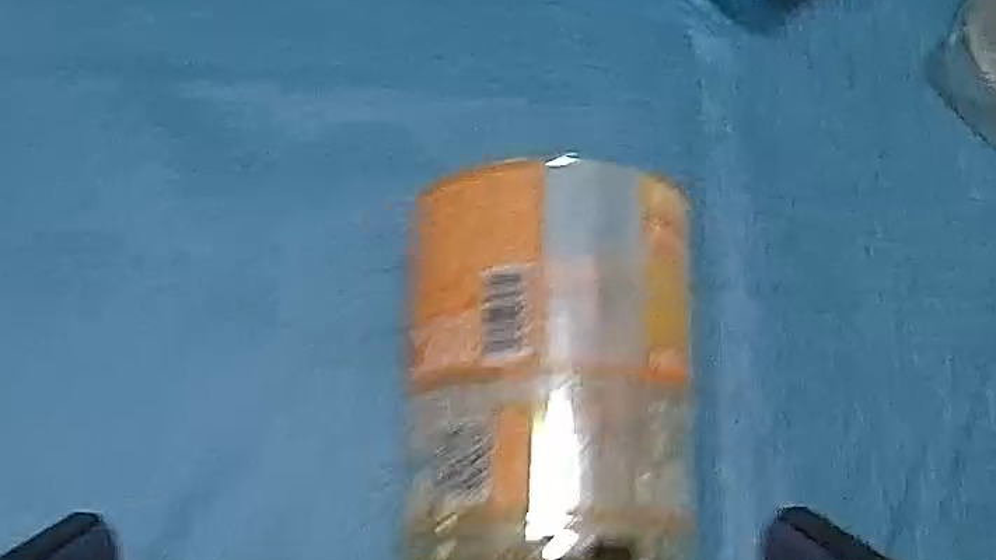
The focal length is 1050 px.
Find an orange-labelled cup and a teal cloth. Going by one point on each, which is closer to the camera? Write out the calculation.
Orange-labelled cup: at (552, 380), depth ≈ 18.5 cm
Teal cloth: at (251, 16), depth ≈ 26.0 cm
Compare the depths: 18.5 < 26.0
Answer: orange-labelled cup
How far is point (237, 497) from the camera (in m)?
0.224
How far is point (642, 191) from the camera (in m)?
0.200
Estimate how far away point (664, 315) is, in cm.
19.6
